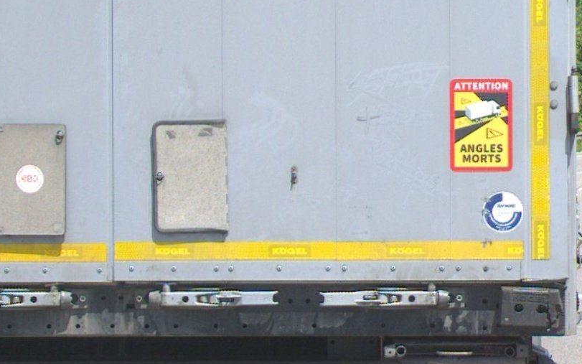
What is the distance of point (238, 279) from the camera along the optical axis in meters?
6.84

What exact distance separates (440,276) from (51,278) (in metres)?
1.06

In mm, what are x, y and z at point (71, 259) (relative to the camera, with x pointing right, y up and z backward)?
(-595, -210, -6705)

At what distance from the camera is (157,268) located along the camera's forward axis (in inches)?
263

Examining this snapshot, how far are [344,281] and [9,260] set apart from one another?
0.92 m

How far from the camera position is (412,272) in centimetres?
664

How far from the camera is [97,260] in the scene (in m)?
6.72

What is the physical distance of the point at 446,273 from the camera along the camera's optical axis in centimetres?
663

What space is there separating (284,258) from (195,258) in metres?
0.24

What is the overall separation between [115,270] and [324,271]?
57 cm

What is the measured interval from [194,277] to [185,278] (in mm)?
138

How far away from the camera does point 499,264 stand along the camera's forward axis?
662 cm

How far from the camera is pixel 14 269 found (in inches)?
265

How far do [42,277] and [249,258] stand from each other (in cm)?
57

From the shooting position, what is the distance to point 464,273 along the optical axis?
261 inches

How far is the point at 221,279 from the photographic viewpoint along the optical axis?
683 cm

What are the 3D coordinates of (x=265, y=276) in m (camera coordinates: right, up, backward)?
(-0.07, -0.25, -6.64)

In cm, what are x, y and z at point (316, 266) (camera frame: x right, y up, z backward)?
(7, -23, -663)
